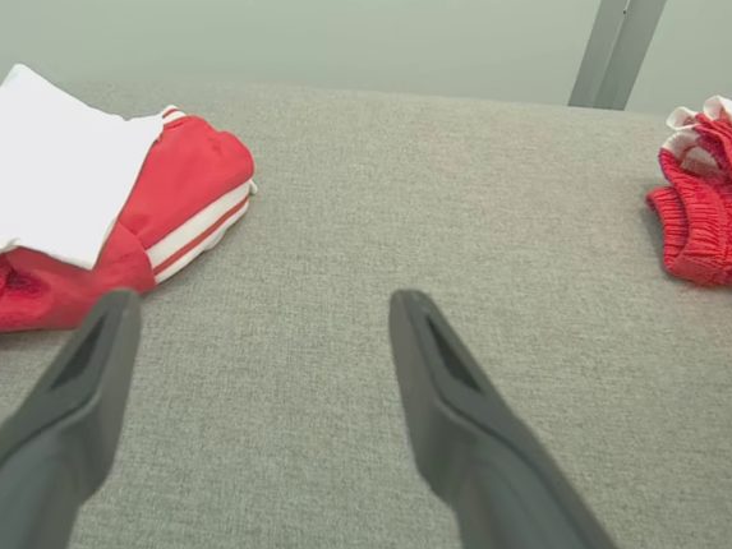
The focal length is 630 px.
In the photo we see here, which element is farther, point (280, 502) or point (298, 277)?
point (298, 277)

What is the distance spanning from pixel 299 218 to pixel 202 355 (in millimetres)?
109

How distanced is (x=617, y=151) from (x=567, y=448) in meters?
0.27

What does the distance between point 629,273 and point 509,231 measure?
5.9 centimetres

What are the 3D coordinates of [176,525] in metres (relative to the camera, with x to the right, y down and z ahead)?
(-0.062, 0.084, 0.200)

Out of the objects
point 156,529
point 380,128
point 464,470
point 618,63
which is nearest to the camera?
point 464,470

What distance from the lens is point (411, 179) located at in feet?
1.25

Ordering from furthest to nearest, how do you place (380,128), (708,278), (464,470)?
(380,128) → (708,278) → (464,470)

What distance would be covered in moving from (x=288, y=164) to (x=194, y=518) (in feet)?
0.77

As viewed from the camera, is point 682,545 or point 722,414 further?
point 722,414

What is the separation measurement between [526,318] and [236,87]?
318 mm

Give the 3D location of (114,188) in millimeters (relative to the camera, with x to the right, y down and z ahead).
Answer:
(-112, -39, 266)

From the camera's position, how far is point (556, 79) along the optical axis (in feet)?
2.77

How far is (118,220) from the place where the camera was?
259 millimetres

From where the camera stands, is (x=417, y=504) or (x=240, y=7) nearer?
(x=417, y=504)

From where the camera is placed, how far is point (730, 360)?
0.29 metres

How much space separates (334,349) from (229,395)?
0.162 ft

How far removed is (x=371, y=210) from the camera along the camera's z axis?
348 millimetres

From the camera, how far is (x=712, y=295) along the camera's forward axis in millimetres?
323

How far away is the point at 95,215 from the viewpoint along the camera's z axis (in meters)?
0.25

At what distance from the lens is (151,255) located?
261mm

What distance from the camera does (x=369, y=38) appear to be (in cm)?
79.6

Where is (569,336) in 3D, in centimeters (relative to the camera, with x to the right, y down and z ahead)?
(8.6, 2.7, 28.9)
